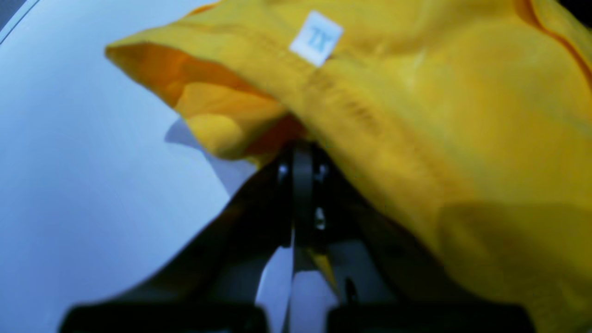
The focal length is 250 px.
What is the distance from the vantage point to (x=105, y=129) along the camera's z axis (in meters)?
0.159

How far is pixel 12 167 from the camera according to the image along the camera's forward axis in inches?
6.86

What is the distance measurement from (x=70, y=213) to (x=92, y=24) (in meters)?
0.171

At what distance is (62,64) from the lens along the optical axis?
20.2 cm

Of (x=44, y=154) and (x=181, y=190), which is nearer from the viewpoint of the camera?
(x=181, y=190)

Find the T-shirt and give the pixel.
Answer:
(462, 116)

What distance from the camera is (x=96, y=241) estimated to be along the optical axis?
0.132 m

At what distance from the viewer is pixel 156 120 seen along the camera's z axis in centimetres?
15.0

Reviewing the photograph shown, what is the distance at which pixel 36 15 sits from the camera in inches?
9.85

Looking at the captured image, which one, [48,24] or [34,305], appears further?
[48,24]

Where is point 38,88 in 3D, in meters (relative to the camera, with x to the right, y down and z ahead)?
(-0.214, -0.066, 0.200)

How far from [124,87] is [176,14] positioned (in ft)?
0.222

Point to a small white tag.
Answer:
(317, 38)

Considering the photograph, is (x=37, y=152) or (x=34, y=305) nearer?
(x=34, y=305)

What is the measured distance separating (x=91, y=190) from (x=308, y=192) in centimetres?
13.4

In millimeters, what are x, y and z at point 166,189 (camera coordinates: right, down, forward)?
(-70, 11, 131)

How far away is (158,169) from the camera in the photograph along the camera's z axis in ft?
0.447

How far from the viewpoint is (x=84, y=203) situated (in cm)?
14.4

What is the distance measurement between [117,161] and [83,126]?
0.050 metres
